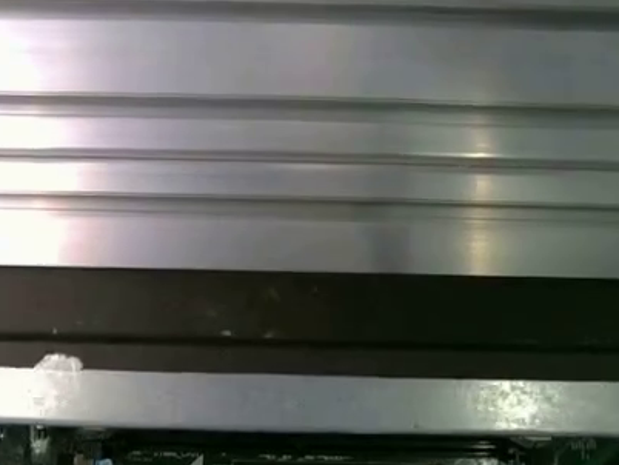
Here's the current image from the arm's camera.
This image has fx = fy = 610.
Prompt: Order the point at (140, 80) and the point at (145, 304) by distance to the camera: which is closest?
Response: It's the point at (145, 304).

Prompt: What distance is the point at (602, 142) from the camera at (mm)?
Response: Roughly 267 millimeters from the viewpoint.

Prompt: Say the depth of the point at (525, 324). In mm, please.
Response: It's roughly 71 millimeters from the lens.

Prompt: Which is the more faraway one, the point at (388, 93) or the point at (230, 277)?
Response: The point at (388, 93) is the more distant one.

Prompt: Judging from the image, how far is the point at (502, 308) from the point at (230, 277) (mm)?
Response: Best guess: 31 millimeters.

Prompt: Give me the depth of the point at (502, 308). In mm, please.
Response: Looks like 71 millimeters.

